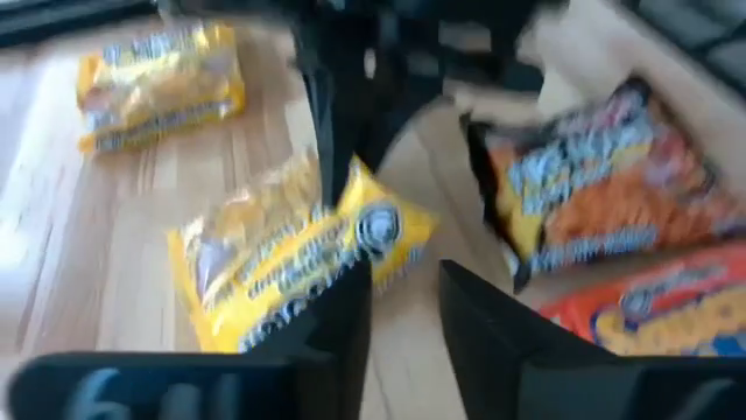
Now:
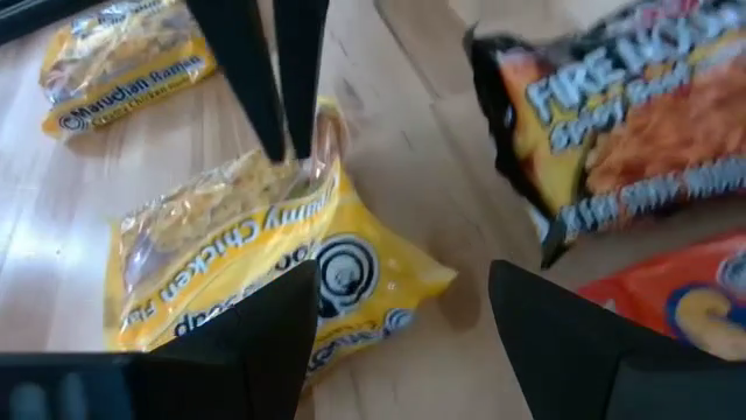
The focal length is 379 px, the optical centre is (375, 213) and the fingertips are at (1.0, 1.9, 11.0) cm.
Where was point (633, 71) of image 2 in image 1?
[576, 163]
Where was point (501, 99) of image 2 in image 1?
[487, 170]
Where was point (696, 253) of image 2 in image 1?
[608, 288]
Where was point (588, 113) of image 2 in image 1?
[547, 190]
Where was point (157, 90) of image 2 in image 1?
[189, 122]
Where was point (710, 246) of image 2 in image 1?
[616, 285]
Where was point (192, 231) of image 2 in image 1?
[252, 230]
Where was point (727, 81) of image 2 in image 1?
[631, 177]
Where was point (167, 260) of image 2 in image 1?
[234, 254]
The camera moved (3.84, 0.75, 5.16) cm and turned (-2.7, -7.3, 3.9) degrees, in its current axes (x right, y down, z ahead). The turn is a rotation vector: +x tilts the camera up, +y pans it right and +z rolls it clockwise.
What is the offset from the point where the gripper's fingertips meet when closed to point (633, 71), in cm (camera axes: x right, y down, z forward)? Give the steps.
In image 1: (576, 163)
Lens distortion: small
With the camera's turn undone = (576, 163) rotated by (2.7, 7.3, -3.9) degrees = (640, 123)
Disparity in y = 123 - 71 = 52 px
Pixels from centre = 123 - 213 = -90 px
Depth = (focal length × move down - pixels from centre × move ahead) / disparity = (379 × 0.75 - (-90) × 5.16) / 52 = (284.25 - (-464.4)) / 52 = 748.65 / 52 = 14.4 cm
Right of the camera ≈ 10.0 cm
Down from the camera ≈ -5.4 cm
From the fingertips = (right, down, depth) - fingertips = (10.0, -5.4, 14.4) - (1.0, 1.9, 11.0) = (9.0, -7.3, 3.4) cm
Is that point where the fingertips would close? no
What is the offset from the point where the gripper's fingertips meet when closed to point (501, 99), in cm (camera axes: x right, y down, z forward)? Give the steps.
In image 1: (487, 170)
Lens distortion: small
With the camera's turn undone = (487, 170) rotated by (2.7, 7.3, -3.9) degrees = (539, 140)
Disparity in y = 140 - 99 = 41 px
Pixels from centre = 140 - 213 = -73 px
Depth = (focal length × move down - pixels from centre × move ahead) / disparity = (379 × 0.75 - (-73) × 5.16) / 41 = (284.25 - (-376.68)) / 41 = 660.93 / 41 = 16.1 cm
Right of the camera = (x - centre x) × depth / focal length = (501 - 375) × 16.1 / 379 = 5.4 cm
Down from the camera = (y - centre y) × depth / focal length = (99 - 213) × 16.1 / 379 = -4.8 cm
From the fingertips = (right, down, depth) - fingertips = (5.4, -4.8, 16.1) - (1.0, 1.9, 11.0) = (4.4, -6.7, 5.1) cm
Is that point where the fingertips would close? no
